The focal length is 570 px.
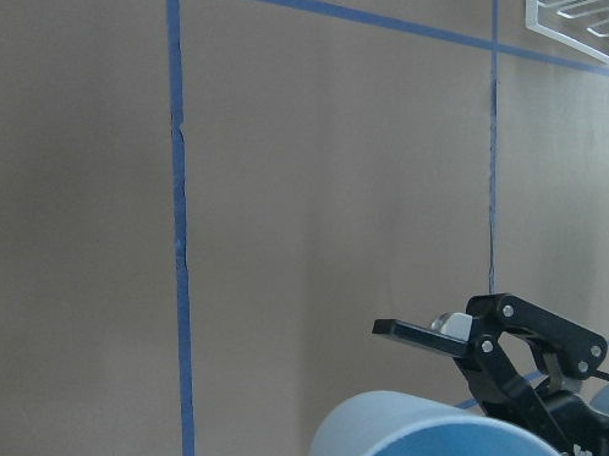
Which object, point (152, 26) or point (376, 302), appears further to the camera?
point (376, 302)

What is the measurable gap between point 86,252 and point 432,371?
0.389 metres

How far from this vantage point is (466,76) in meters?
0.611

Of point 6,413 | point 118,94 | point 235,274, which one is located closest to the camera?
point 6,413

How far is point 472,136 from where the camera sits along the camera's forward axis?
0.625 meters

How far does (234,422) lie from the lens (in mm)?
438

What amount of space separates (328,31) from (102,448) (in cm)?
36.7

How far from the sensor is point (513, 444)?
0.209 m

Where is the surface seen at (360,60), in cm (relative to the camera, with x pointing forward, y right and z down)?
(51.0, 4.9, -14.8)

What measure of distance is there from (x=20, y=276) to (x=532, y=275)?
0.598 metres

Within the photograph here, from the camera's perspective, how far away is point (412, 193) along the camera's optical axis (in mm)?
565

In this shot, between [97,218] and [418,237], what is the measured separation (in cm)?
32.6

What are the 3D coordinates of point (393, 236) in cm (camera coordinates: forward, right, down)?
(54.9, 8.5, 0.8)

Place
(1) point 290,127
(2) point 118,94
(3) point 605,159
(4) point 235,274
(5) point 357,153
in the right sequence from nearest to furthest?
(2) point 118,94
(4) point 235,274
(1) point 290,127
(5) point 357,153
(3) point 605,159

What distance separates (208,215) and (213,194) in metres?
0.016

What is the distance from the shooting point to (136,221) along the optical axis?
0.379 metres

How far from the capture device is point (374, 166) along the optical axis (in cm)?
52.8

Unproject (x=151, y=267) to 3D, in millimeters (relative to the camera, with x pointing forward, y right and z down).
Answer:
(388, -106, 27)

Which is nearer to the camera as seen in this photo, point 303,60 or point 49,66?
point 49,66

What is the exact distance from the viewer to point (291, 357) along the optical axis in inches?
18.66

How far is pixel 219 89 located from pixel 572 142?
0.544 meters

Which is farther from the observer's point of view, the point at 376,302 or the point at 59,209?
the point at 376,302

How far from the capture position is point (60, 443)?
35.2 cm
